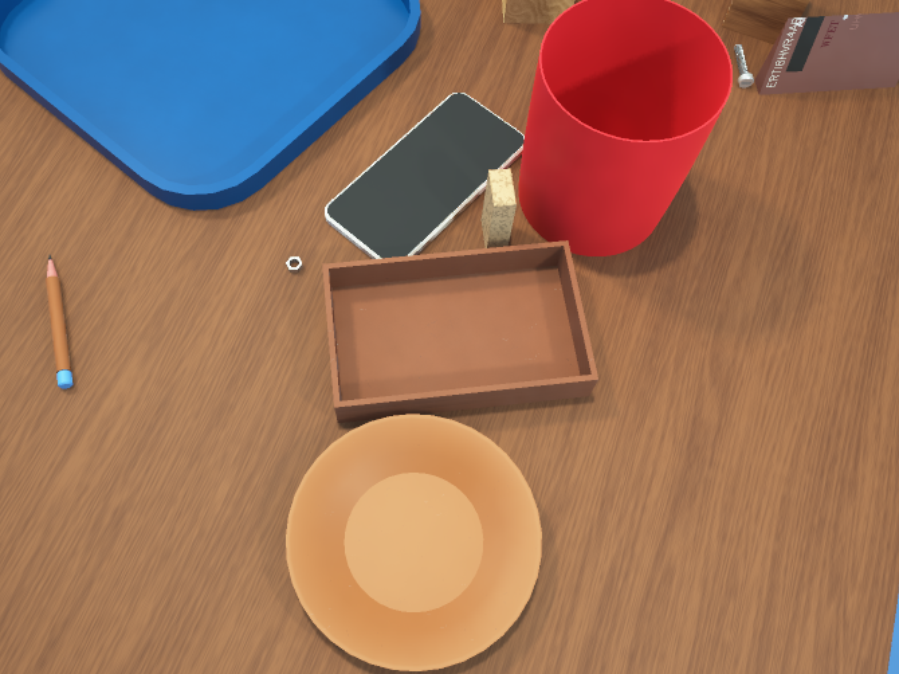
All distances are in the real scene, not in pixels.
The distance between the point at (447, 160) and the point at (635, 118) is 5.4 in.
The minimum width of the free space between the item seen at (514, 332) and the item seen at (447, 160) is 0.2 in.
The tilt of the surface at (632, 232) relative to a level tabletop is 87 degrees.
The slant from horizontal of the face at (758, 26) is 90 degrees.
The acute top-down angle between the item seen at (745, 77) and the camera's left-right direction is 88 degrees.
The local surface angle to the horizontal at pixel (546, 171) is 89 degrees.
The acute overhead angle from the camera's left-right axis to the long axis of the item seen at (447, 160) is 49 degrees.
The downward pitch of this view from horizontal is 65 degrees.
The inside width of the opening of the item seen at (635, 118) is 4.3 in.
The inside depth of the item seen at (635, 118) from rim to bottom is 4.9 in.
